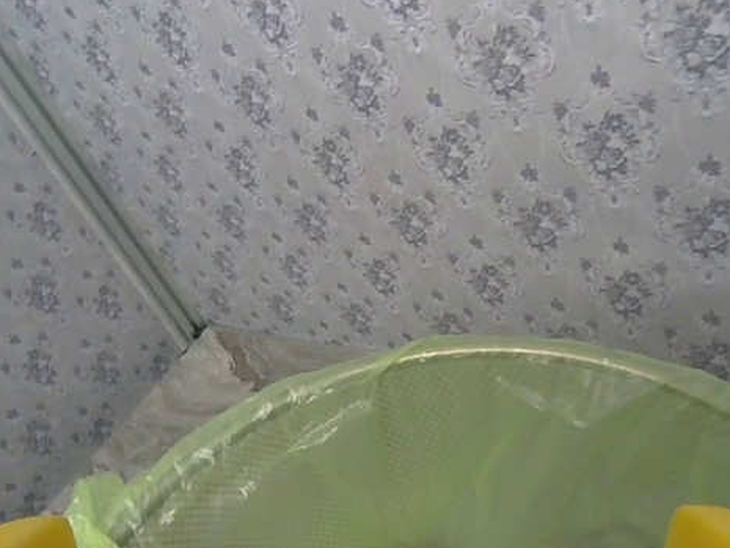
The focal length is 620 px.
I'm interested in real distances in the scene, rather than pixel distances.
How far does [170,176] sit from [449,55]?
378 millimetres

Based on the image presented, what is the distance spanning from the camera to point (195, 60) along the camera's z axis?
54.1cm

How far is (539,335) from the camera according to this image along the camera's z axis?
551mm

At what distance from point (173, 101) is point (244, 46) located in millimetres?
124

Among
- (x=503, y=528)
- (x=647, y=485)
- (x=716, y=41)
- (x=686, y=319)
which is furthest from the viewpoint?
(x=686, y=319)

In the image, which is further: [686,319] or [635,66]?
[686,319]

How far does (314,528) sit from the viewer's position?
258 millimetres

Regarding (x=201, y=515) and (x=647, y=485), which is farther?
(x=201, y=515)

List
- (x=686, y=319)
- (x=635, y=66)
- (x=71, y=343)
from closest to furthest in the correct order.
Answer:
1. (x=635, y=66)
2. (x=686, y=319)
3. (x=71, y=343)

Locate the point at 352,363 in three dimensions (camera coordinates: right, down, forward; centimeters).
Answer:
(-0.5, 3.5, 24.0)

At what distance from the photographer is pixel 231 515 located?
235mm

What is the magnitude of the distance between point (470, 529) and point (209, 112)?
1.468 feet

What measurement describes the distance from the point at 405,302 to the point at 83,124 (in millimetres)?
416

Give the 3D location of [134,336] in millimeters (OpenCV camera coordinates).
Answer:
(-313, 85, 825)

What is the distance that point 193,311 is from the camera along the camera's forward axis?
0.866 metres

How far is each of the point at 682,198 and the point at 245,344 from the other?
0.537 metres

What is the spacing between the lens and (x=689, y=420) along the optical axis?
0.590 ft

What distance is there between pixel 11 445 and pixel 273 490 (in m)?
0.603

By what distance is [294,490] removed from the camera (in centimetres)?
24.7

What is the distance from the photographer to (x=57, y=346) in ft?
2.424

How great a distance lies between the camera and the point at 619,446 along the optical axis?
0.203 metres

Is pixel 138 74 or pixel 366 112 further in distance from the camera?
pixel 138 74

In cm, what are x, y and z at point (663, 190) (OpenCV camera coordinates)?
(19.5, -5.4, 40.3)
